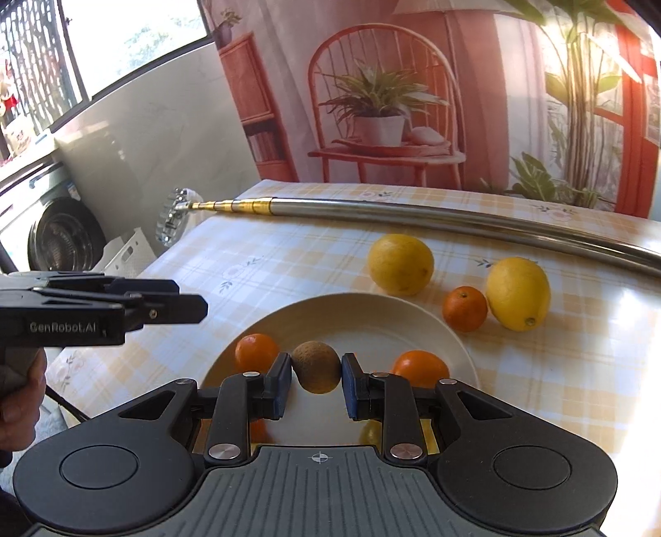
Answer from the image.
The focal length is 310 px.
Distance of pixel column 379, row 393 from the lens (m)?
0.096 m

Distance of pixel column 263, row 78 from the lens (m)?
0.773 m

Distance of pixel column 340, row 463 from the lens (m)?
0.054 m

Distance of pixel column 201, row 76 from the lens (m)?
0.989 m

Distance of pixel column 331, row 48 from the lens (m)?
0.608 m

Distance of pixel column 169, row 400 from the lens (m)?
0.080 m

